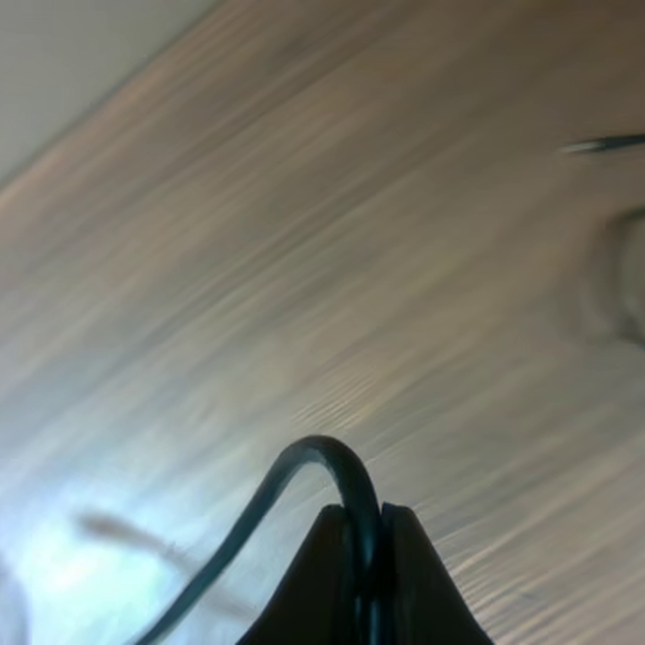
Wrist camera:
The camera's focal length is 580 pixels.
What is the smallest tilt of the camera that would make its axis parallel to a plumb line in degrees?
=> 21
